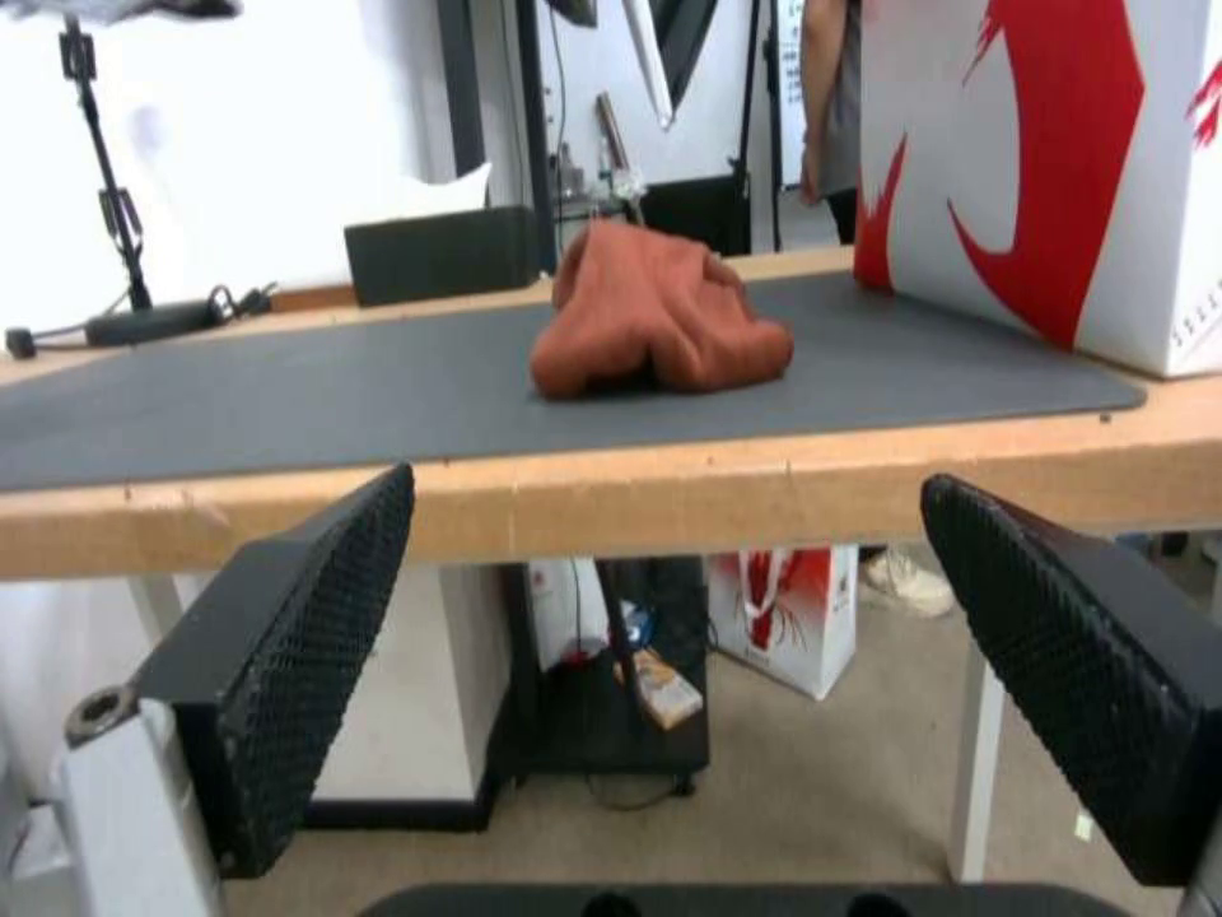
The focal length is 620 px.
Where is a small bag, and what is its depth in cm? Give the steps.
Position in the image: (783, 611)
Edge pixels: (709, 628), (857, 622)
Size in the image = √((857 − 709)² + (628 − 622)²) = 148 px
Physical size ≈ 33.8 cm
Depth = focal length × physical size ÷ size in the image = 620 × 33.8 ÷ 148 = 141.6 cm
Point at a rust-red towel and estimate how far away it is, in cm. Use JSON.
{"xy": [656, 312], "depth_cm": 30.1}
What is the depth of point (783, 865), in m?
1.048
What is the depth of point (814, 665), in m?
1.358
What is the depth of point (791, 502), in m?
0.224
